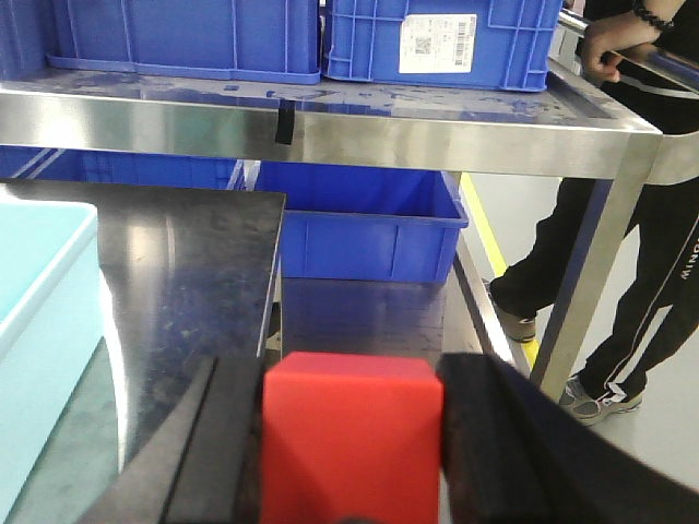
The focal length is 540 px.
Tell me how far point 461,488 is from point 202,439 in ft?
0.130

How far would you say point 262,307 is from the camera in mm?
448

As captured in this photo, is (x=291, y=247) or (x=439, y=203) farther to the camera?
(x=439, y=203)

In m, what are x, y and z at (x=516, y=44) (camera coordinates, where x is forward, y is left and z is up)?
(0.723, -0.222, 0.264)

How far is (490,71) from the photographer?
0.740 meters

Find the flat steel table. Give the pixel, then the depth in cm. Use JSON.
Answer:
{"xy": [185, 273], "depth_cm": 48.0}

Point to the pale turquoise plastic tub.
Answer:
(34,273)

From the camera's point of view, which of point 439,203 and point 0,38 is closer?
point 0,38

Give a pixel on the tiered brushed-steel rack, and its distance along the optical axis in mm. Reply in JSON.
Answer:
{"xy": [360, 130], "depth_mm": 575}

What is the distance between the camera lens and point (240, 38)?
696 millimetres

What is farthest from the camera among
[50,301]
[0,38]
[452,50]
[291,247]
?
[291,247]

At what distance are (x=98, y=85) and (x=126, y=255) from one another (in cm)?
23.6

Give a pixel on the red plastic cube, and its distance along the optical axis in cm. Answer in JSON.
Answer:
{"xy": [352, 448], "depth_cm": 9.6}

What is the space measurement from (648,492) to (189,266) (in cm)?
46.0

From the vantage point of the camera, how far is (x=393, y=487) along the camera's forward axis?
0.320ft

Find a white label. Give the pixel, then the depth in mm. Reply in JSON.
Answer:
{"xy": [437, 43], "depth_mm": 721}

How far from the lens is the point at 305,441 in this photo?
95 mm

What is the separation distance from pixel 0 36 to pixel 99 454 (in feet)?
1.650

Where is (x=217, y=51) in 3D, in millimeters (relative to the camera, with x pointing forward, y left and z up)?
(703, 170, 247)

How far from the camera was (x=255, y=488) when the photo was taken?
8.6cm

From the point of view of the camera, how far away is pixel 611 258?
2.208 ft

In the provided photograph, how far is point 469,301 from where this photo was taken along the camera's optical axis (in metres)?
1.161
